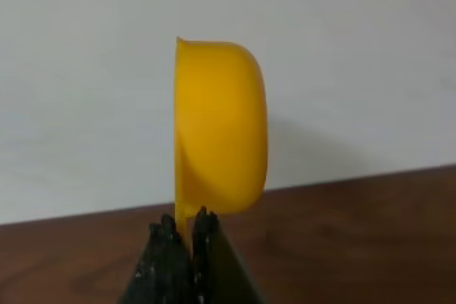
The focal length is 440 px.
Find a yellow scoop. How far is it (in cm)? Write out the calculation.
Location: (220, 107)
Endpoints: (175, 139), (266, 139)
Apparent span = 266 - 175 = 91 px
Physical span: about 2.2 cm
Depth = focal length * physical span / apparent span = 440 * 2.2 / 91 = 10.6 cm
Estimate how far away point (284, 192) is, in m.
0.587
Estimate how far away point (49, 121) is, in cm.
50.6
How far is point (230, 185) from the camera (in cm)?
10.2
